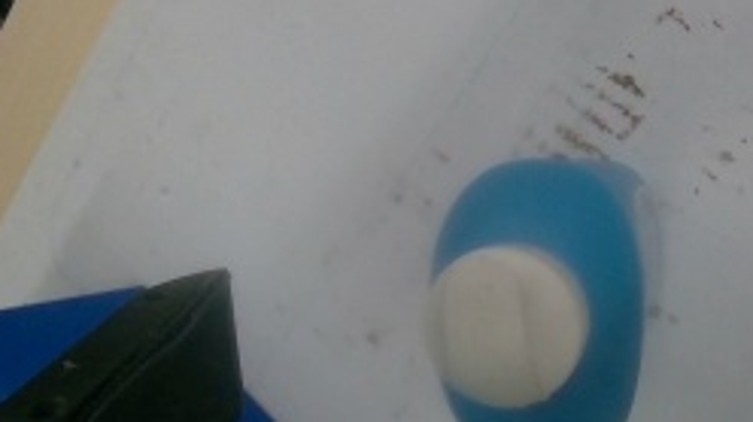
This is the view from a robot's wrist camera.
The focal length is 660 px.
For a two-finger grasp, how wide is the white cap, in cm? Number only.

3.1

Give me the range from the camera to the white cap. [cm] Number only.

12.3

